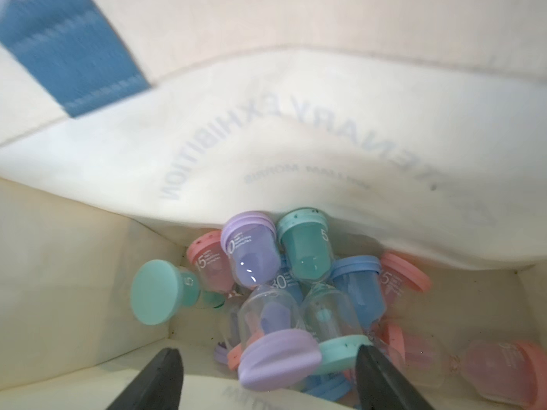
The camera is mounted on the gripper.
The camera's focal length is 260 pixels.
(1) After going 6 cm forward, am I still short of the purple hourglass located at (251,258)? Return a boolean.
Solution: True
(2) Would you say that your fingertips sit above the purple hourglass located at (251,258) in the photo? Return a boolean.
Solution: False
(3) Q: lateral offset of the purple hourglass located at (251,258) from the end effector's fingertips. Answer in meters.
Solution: 0.013 to the left
